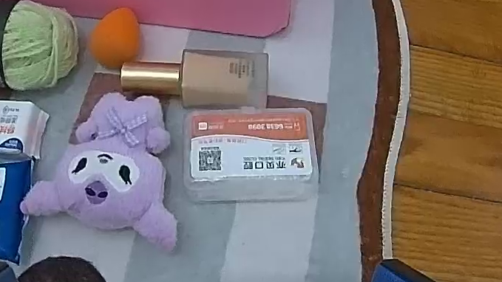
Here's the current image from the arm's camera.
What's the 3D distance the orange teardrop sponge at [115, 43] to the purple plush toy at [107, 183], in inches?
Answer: 4.8in
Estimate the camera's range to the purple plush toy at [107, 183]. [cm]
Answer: 35.1cm
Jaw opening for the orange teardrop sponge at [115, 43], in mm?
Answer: 43mm
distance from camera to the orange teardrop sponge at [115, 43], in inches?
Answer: 16.4in
